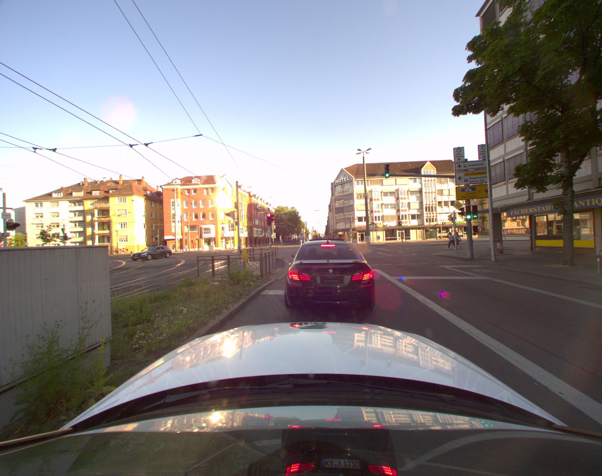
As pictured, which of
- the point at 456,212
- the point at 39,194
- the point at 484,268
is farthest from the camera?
the point at 39,194

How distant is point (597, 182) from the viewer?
11294mm

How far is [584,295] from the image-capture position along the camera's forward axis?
537cm

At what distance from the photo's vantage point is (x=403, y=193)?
56.6 m

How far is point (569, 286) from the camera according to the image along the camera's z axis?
6.33 metres

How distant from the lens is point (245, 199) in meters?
70.7

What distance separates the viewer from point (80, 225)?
6094 cm

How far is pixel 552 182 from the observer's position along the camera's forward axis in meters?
9.09

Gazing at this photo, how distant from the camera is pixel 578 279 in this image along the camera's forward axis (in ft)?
22.4

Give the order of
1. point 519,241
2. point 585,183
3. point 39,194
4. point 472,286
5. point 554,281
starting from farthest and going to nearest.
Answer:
point 39,194, point 519,241, point 585,183, point 554,281, point 472,286

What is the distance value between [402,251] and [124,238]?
6576 centimetres

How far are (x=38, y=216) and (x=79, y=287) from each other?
295ft

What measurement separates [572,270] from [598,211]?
673 cm

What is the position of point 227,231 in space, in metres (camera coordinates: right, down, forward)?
(-20.44, -1.29, 59.63)

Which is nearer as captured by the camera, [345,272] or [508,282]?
[345,272]

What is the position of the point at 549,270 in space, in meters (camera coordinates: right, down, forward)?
(9.06, 1.24, 8.36)

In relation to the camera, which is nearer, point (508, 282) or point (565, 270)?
point (508, 282)

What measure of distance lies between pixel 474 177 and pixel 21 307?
66.4 feet

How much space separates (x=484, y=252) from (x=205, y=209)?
58.2 m

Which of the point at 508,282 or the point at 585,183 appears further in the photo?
the point at 585,183

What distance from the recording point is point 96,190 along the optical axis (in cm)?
6065

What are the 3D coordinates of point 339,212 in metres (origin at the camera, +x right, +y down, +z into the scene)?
(9.30, -6.49, 60.49)

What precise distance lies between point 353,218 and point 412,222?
15.1 meters
